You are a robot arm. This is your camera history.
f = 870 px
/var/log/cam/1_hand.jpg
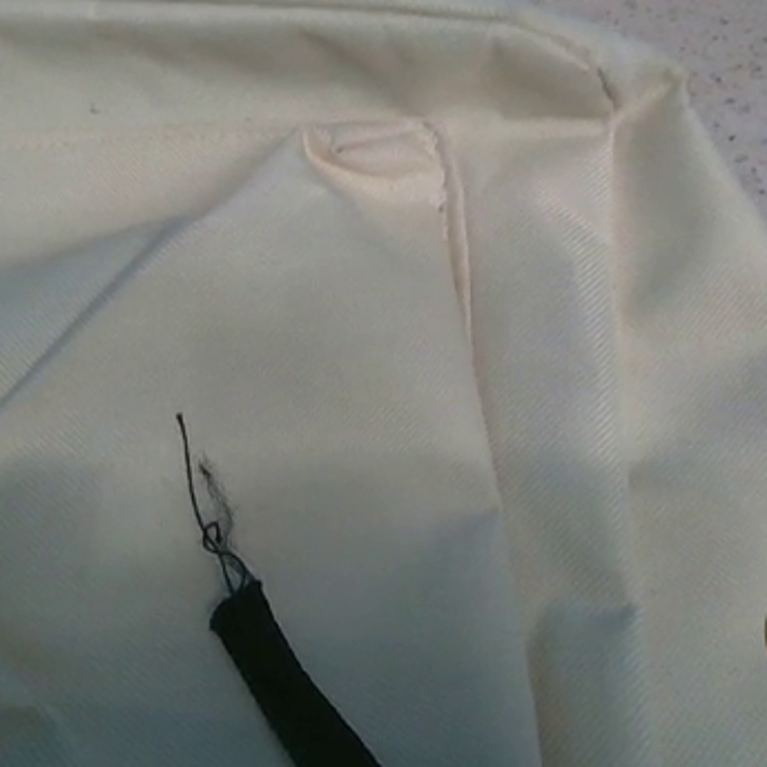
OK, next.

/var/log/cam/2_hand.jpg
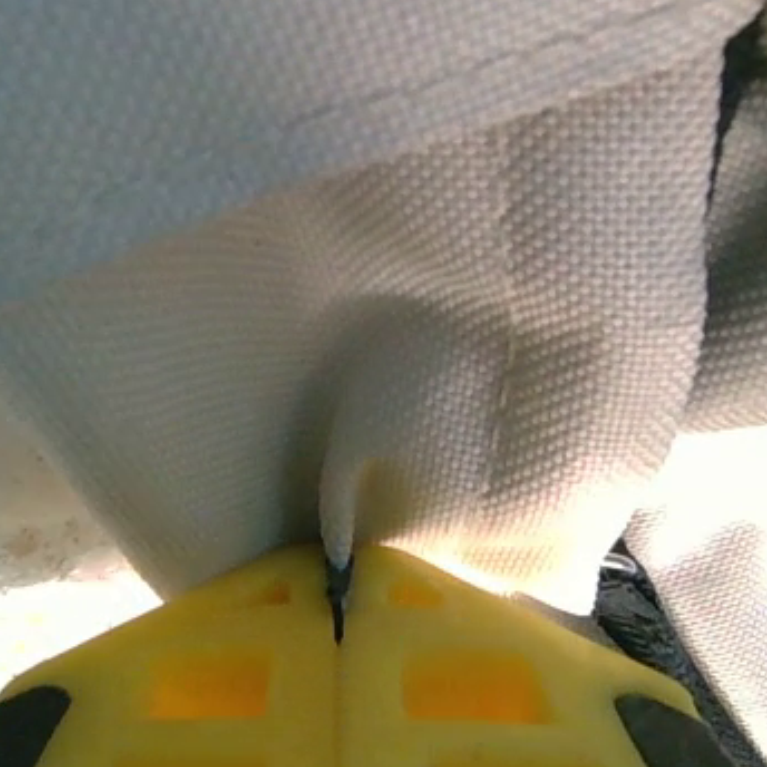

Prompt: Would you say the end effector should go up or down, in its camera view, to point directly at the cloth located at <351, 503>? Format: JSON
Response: {"result": "up"}

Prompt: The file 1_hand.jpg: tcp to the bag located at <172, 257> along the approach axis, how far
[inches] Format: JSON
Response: {"result_in": 4.1}

